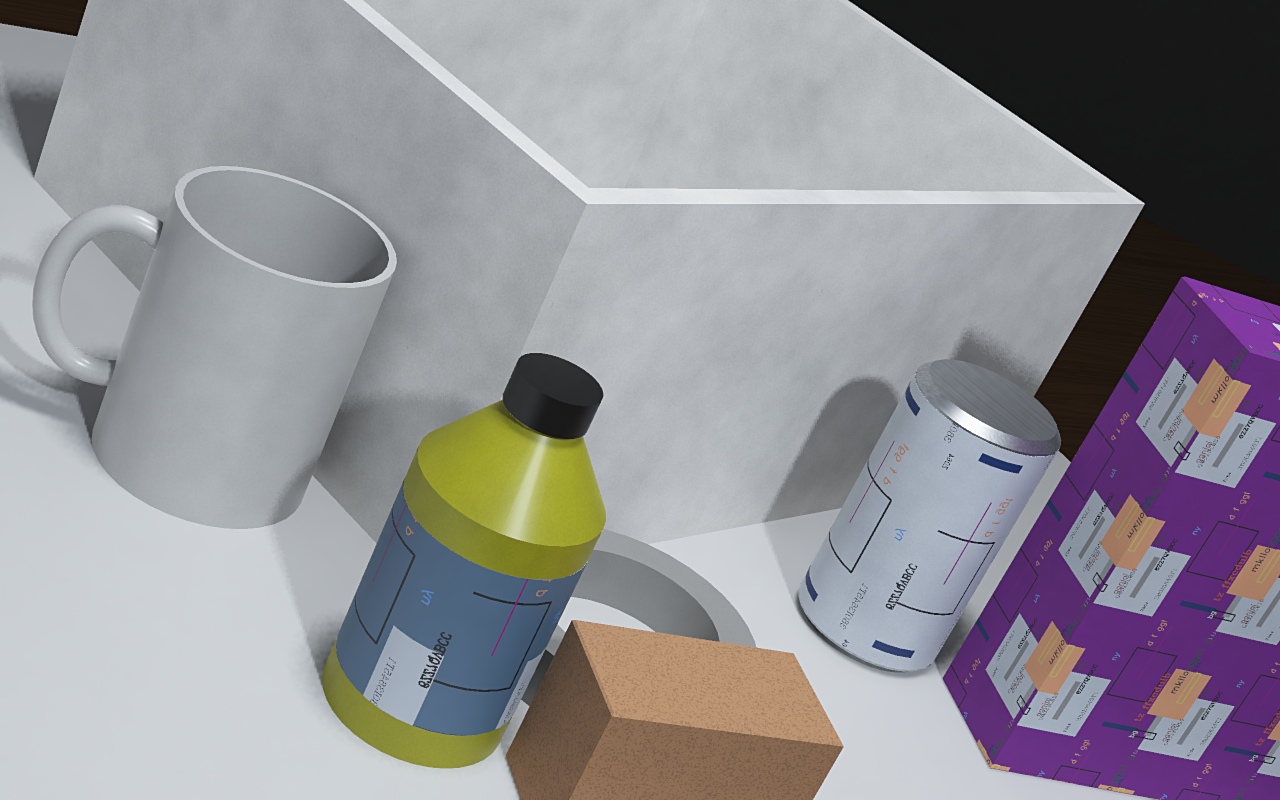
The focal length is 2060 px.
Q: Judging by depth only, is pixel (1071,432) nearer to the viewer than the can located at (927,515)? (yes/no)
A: no
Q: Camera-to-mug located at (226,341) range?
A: 28.5 inches
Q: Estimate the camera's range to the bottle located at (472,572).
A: 25.8 inches
